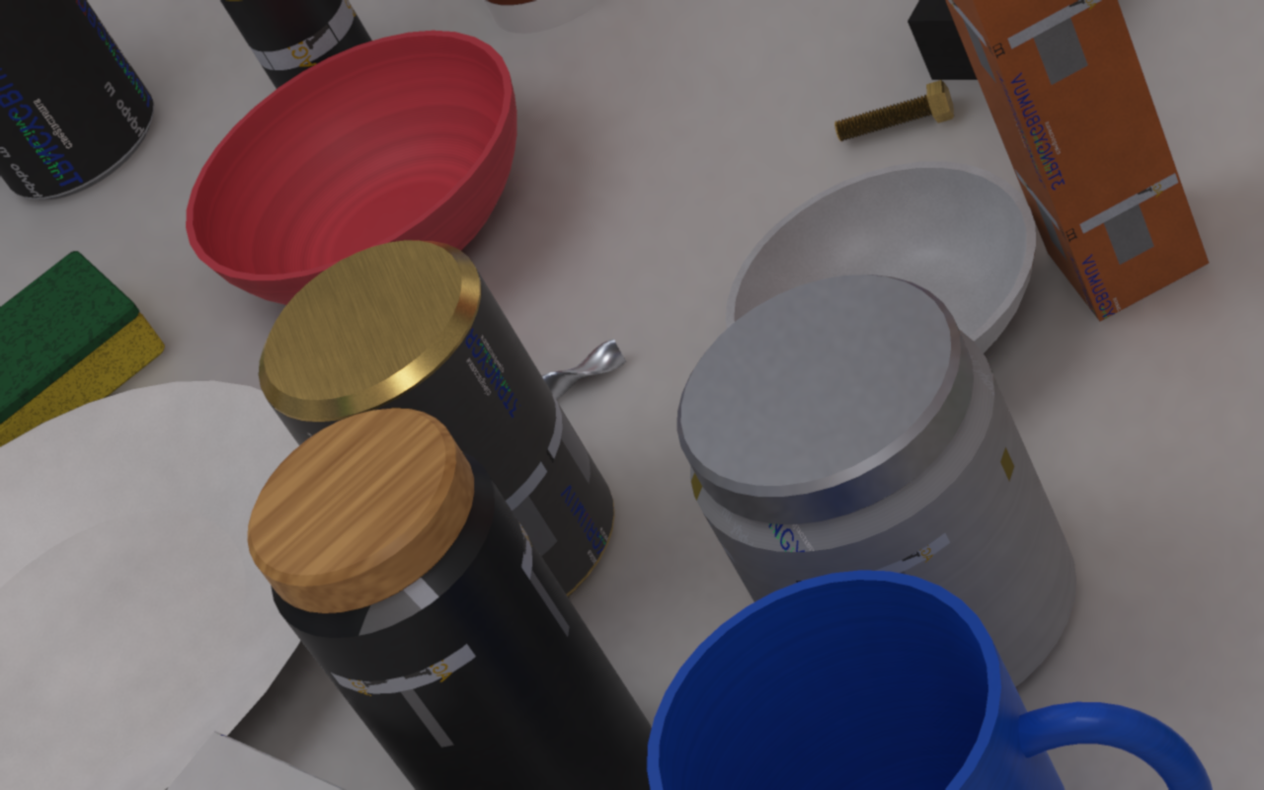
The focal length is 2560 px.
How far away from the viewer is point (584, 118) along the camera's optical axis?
990 millimetres

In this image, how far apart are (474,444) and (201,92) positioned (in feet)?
1.37

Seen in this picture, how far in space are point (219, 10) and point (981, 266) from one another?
1.551 feet

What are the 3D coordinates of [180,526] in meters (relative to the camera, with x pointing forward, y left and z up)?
(0.906, 0.160, -0.047)

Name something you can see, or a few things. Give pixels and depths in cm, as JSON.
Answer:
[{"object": "jar", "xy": [440, 614], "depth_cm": 65.7}, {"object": "bolt", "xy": [900, 113], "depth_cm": 89.9}]

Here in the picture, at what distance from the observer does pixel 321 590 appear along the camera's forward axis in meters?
0.65

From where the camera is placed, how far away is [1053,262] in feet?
2.71

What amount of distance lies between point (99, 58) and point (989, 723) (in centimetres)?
63.0

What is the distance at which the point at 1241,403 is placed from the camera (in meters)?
0.75

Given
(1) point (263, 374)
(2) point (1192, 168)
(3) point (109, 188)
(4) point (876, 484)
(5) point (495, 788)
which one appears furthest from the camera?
(3) point (109, 188)

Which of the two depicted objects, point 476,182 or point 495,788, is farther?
point 476,182

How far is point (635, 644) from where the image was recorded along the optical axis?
0.78 metres

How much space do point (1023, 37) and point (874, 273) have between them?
0.14 m

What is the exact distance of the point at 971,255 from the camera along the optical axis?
0.83 meters

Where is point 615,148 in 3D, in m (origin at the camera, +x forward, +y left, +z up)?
(0.967, 0.006, 0.093)

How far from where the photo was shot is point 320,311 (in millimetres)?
775

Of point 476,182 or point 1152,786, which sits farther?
point 476,182

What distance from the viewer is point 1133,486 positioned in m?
0.75
